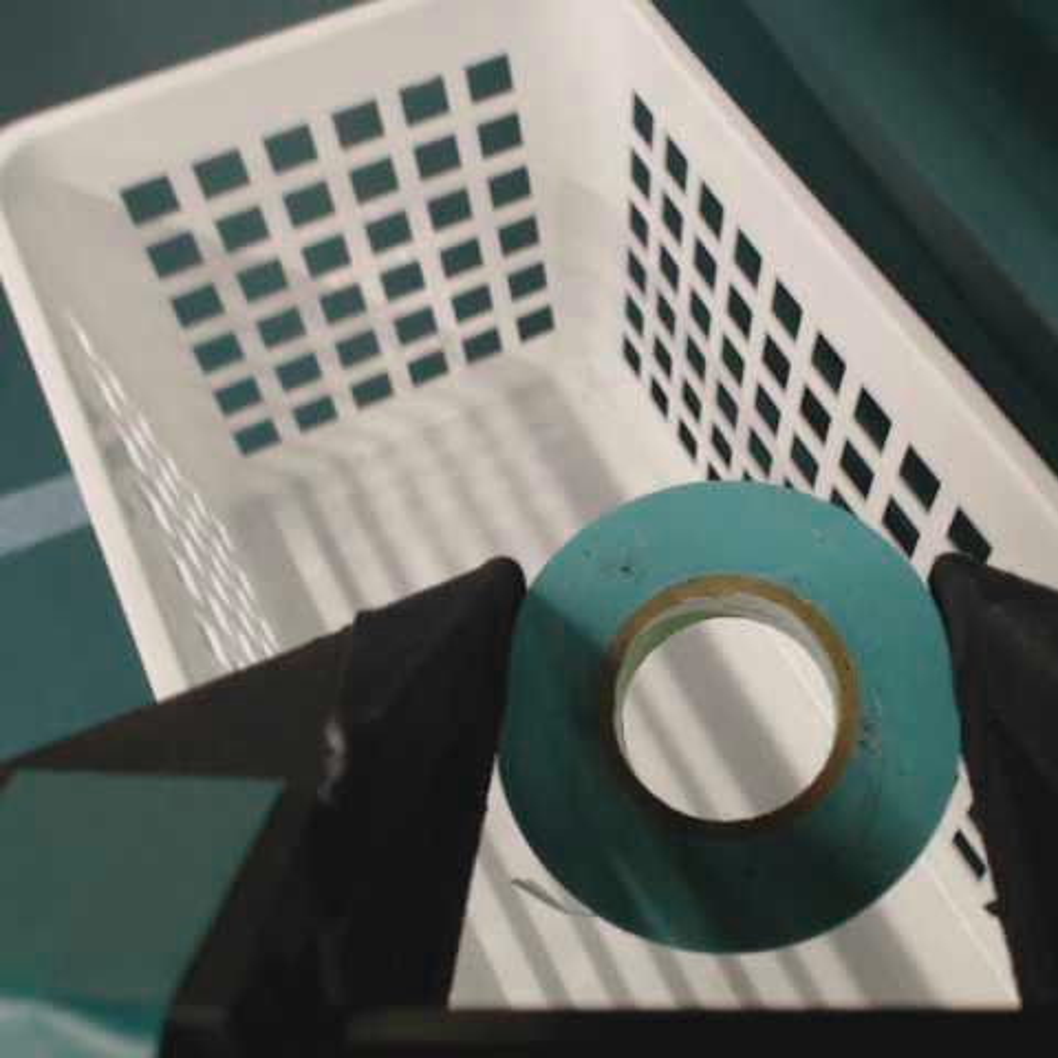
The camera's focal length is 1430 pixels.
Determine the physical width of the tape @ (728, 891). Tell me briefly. I'd put it at 0.045 meters.
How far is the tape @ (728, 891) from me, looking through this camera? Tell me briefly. Approximately 0.138 meters.
